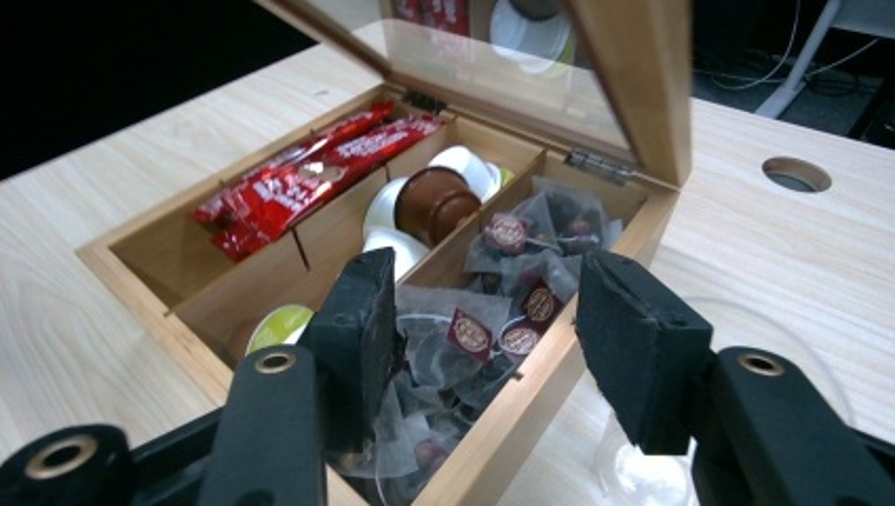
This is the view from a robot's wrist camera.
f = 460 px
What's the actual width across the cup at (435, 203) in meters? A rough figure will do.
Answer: 0.05
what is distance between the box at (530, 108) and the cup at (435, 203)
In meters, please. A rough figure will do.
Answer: 0.09
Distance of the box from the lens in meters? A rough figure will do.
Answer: 0.28
